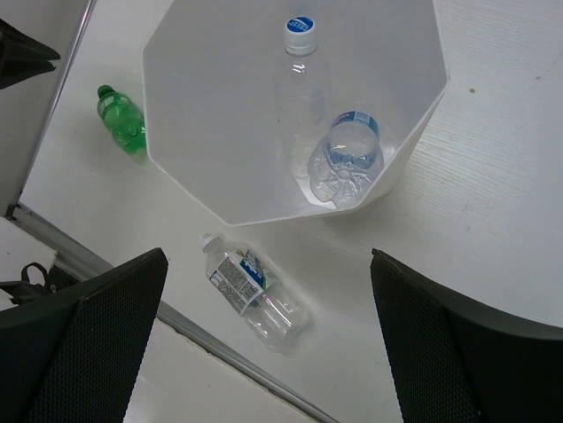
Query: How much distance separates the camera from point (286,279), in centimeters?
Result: 51.4cm
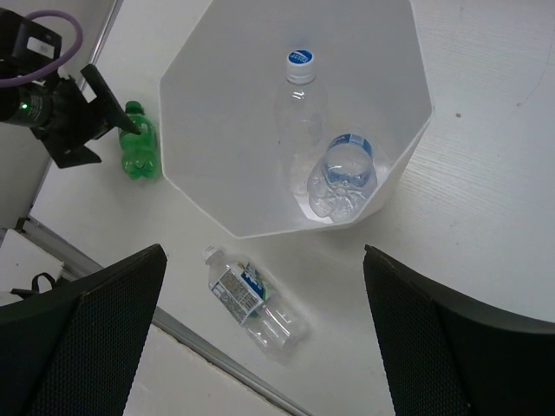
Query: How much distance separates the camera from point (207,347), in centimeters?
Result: 56.2cm
